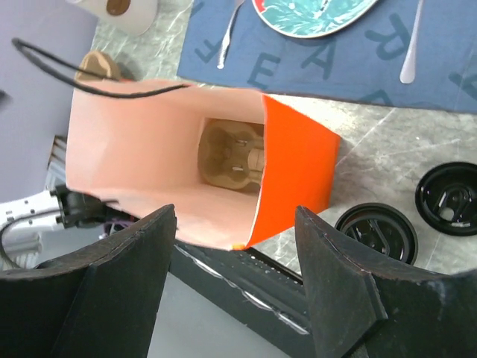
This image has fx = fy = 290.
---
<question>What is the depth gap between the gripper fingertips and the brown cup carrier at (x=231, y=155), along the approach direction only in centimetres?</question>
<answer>24.9</answer>
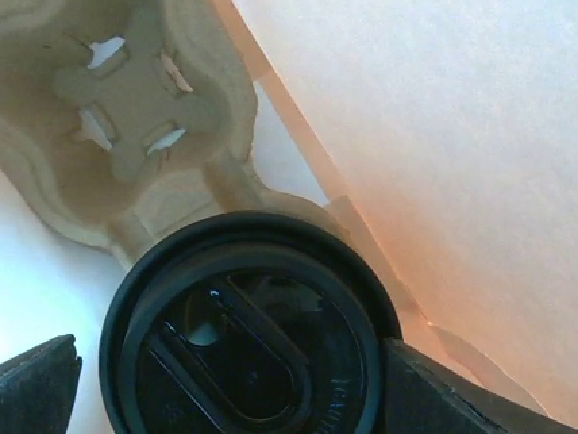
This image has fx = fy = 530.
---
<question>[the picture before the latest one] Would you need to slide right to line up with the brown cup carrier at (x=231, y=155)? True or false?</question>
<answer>false</answer>
